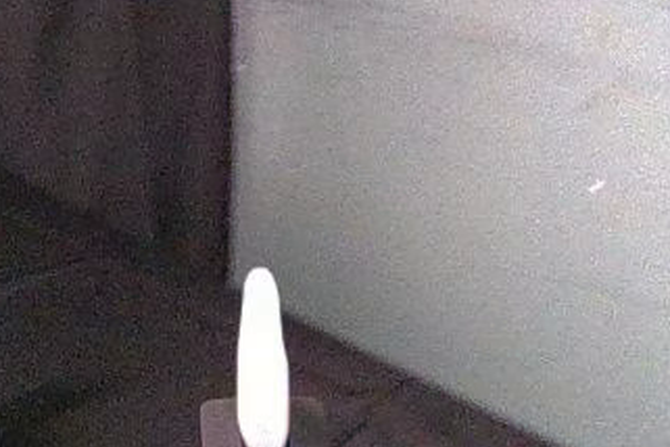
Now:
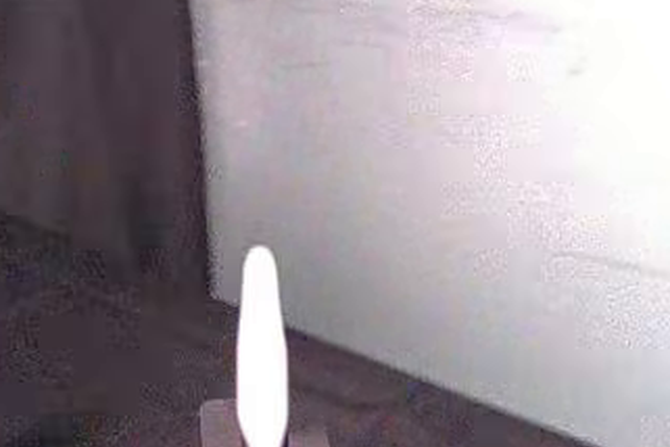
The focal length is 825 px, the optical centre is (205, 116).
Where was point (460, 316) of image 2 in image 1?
[461, 328]
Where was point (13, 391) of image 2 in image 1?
[44, 346]
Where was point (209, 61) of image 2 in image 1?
[246, 66]
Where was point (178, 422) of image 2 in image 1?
[184, 396]
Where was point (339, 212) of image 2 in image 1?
[355, 219]
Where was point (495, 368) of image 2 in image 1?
[491, 381]
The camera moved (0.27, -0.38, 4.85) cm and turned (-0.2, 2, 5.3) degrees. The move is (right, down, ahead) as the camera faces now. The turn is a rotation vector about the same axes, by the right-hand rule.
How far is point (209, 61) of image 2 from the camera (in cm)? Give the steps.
In image 1: (246, 66)
Lens distortion: small
Without the rotation = (246, 66) rotated by (0.2, -2, -5.3) degrees = (212, 61)
Shift in x = 212 - 209 = 3 px, too small to triangulate
Depth by eye ≈ 90.1 cm
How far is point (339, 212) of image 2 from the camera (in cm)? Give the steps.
In image 1: (355, 219)
Lens distortion: small
Without the rotation = (355, 219) rotated by (0.2, -2, -5.3) degrees = (334, 203)
Shift in y = 203 - 212 = -9 px, too small to triangulate
Depth by eye ≈ 83.8 cm
